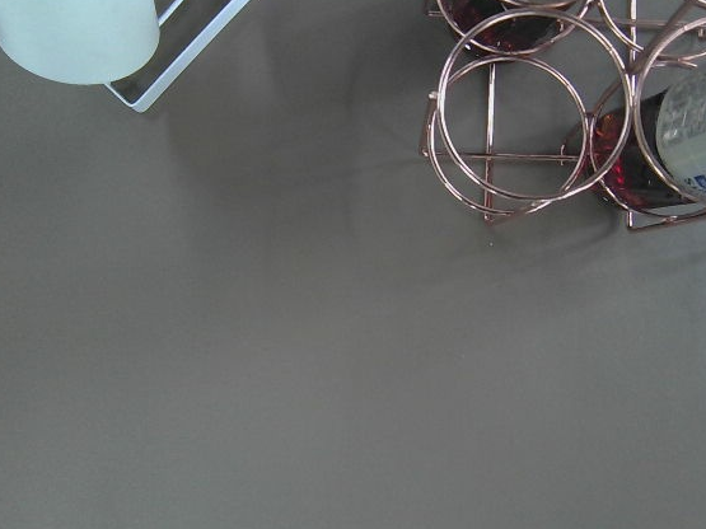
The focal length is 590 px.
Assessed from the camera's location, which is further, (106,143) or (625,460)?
(106,143)

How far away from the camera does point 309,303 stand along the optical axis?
38.3 cm

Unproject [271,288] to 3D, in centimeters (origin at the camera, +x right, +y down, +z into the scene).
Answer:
(-5.3, 1.5, 38.5)

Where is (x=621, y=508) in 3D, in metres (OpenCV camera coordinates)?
(0.170, 0.155, 0.368)

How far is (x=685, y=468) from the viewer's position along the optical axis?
0.367 meters

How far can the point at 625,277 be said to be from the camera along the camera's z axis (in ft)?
1.223

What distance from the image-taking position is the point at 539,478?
0.371 m

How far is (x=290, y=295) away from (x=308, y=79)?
5.56 inches

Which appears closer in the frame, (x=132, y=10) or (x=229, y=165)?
(x=132, y=10)

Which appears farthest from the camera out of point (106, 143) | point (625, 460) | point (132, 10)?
point (106, 143)

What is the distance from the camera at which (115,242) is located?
1.285ft

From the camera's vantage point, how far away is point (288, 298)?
0.384 meters

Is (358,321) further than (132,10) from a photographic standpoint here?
Yes

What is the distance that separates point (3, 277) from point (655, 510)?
0.447 meters

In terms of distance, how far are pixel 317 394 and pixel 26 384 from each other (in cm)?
19.0

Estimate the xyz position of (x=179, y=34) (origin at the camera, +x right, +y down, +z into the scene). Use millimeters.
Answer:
(-112, -149, 389)

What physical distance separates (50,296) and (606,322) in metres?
0.360

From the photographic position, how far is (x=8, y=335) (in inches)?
15.50

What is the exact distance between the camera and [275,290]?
1.263 ft

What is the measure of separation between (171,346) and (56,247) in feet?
0.327

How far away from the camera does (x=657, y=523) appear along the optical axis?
36.6 cm

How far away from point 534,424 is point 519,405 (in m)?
0.015

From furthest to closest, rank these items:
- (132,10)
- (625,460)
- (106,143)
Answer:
(106,143) → (625,460) → (132,10)
